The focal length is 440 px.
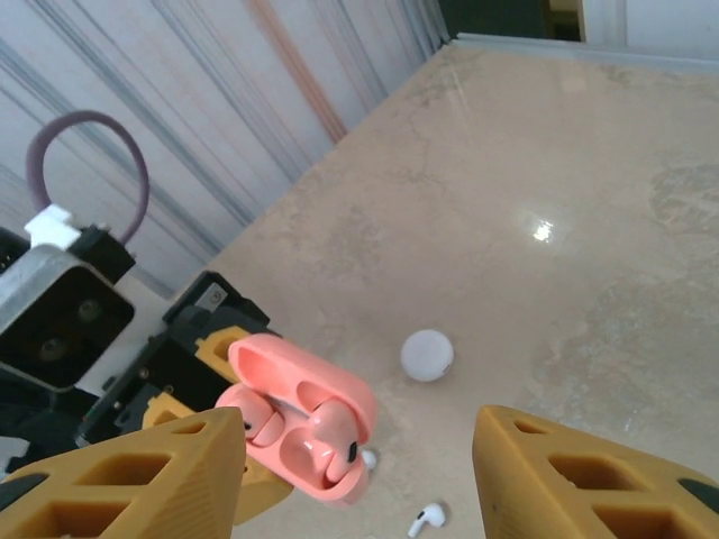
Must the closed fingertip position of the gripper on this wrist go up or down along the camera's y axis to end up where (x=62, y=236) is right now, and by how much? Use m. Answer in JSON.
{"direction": "up", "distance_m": 0.046}

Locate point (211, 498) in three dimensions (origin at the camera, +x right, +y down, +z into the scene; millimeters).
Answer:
(-25, 40, 76)

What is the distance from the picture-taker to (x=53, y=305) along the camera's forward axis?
0.153 meters

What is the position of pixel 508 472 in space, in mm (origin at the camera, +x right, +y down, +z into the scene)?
(26, 35, 75)

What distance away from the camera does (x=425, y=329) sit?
445mm

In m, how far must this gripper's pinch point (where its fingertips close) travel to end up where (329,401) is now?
0.048

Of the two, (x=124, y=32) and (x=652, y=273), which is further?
(x=124, y=32)

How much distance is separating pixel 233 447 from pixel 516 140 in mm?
542

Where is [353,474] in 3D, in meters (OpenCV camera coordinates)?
(-0.001, 0.067, 0.141)

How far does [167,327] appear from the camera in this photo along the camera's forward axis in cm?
21.9

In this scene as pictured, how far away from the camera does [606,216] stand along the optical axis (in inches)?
16.76

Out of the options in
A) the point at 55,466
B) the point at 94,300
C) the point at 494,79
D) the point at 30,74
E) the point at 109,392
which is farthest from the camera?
the point at 494,79

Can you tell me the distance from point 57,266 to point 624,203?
456mm

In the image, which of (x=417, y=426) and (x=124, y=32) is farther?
(x=124, y=32)

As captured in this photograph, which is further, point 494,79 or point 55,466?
point 494,79

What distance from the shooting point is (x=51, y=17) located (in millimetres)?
529

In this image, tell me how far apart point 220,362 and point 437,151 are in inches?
19.35

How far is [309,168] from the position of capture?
2.404 ft

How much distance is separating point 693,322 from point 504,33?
586 millimetres

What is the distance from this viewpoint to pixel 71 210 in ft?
2.059

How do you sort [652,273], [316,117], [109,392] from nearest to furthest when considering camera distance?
[109,392]
[652,273]
[316,117]

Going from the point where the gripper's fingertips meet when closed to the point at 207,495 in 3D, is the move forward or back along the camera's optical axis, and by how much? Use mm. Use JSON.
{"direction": "back", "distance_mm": 20}

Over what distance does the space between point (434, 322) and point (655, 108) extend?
13.20 inches

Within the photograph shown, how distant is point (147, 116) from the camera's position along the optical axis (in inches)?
24.74

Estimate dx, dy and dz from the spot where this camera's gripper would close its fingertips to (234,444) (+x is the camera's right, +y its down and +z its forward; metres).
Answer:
(-0.025, 0.001, -0.006)

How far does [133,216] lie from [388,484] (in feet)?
1.788

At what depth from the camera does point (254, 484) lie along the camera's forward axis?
6.05 inches
